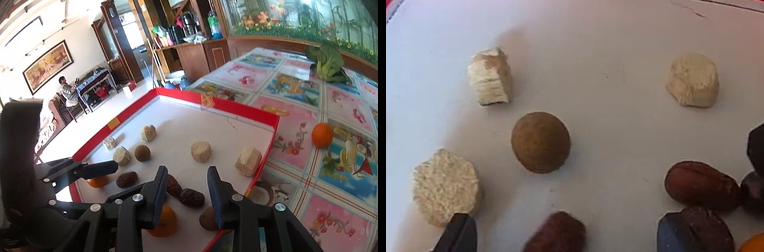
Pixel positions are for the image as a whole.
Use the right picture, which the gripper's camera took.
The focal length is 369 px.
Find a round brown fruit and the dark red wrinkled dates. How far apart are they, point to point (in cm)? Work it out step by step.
Round brown fruit: at (541, 143), depth ≈ 13.1 cm
Dark red wrinkled dates: at (701, 182), depth ≈ 12.5 cm
Offset across the image ≈ 5.9 cm
Depth offset = 13.1 - 12.5 = 0.6 cm
Total distance = √(offset across the image² + depth offset²) = √(5.9² + 0.6²) = 5.9 cm
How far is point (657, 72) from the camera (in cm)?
17.5
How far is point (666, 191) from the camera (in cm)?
13.9
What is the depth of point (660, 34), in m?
0.192
